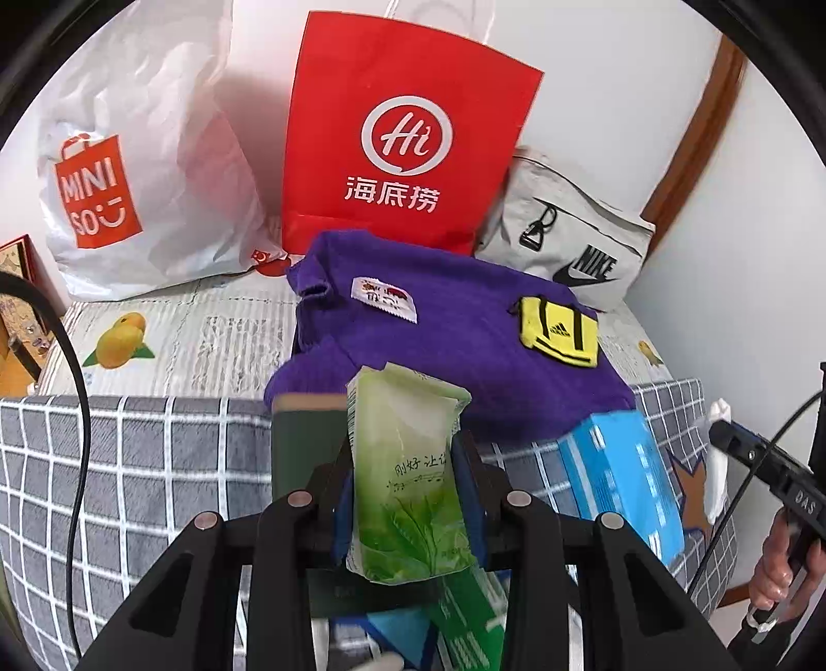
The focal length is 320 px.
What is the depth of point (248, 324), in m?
0.262
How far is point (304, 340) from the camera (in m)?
0.226
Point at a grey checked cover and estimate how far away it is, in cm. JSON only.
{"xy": [155, 454], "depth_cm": 15.7}
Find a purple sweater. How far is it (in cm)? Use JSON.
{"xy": [465, 331], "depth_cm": 32.2}
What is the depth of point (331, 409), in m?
0.167
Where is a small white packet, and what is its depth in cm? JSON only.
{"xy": [385, 300], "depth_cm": 29.2}
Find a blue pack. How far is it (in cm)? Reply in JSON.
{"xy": [620, 465], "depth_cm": 20.5}
